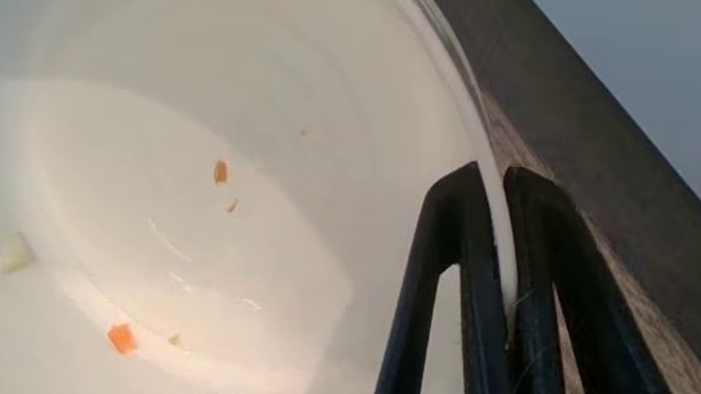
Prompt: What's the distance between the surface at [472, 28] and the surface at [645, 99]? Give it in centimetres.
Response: 24.8 centimetres

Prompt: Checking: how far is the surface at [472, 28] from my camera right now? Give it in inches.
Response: 33.1 inches

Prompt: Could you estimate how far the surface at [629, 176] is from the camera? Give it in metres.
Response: 0.769 metres

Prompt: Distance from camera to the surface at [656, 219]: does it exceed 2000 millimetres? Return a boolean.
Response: false

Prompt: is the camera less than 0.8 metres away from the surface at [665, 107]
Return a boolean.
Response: true

